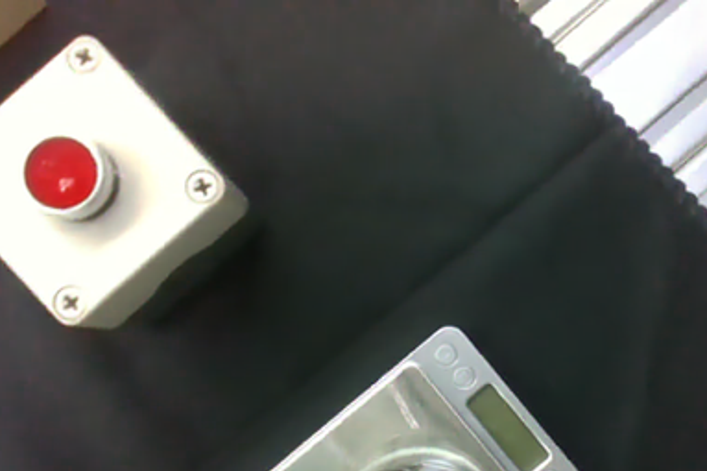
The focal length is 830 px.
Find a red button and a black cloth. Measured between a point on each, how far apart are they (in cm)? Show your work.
Red button: at (63, 165), depth ≈ 27.7 cm
Black cloth: at (469, 204), depth ≈ 38.0 cm
Gap in the image plane ≈ 13.9 cm
Depth gap = 38.0 - 27.7 = 10.3 cm
Distance = √(gap in the image plane² + depth gap²) = √(13.9² + 10.3²) = 17.3 cm
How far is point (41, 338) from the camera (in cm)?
37.0
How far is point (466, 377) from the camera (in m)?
0.367
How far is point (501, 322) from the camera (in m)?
0.379
